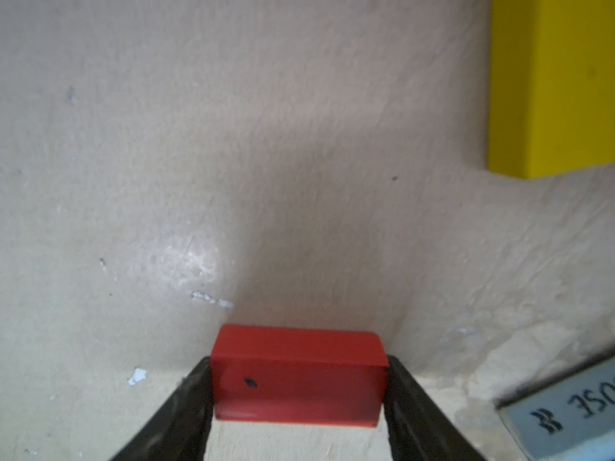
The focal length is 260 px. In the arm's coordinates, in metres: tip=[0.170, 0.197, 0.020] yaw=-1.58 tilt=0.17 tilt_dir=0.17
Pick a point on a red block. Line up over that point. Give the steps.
Red block: pixel (295, 379)
Spot straight below the gripper: (297, 375)
Error right in the image: about 0.000 m
Error up in the image: about 0.006 m
Image right, in the arm's axes = (cos(yaw), sin(yaw)) = (cos(-1.58), sin(-1.58)) = (-0.009, -1.000)
Image up, in the arm's axes = (-sin(yaw), cos(yaw)) = (1.000, -0.009)
Move = error right * image right + error up * image up = 0.000 * (-0.009, -1.000) + 0.006 * (1.000, -0.009) = (0.006, 0.000) m
Target = tip + move = (0.170, 0.197) + (0.006, 0.000) = (0.176, 0.197) m
Distance to move = sqrt(0.006^2 + 0.000^2) = 0.006 m
Lined up already (within 0.02 m)? 0.006 < 0.02, so yes
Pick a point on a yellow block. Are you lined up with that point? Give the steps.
Yellow block: pixel (574, 80)
Spot straight below the gripper: (297, 375)
Error right in the image: about 0.064 m
Error up in the image: about 0.089 m
Image right, in the arm's axes = (cos(yaw), sin(yaw)) = (cos(-1.58), sin(-1.58)) = (-0.009, -1.000)
Image up, in the arm's axes = (-sin(yaw), cos(yaw)) = (1.000, -0.009)
Move = error right * image right + error up * image up = 0.064 * (-0.009, -1.000) + 0.089 * (1.000, -0.009) = (0.088, -0.065) m
Target = tip + move = (0.170, 0.197) + (0.088, -0.065) = (0.258, 0.132) m
Distance to move = sqrt(0.088^2 + (-0.065)^2) = 0.109 m
Lined up (within 0.02 m)? 0.109 >= 0.02, so no
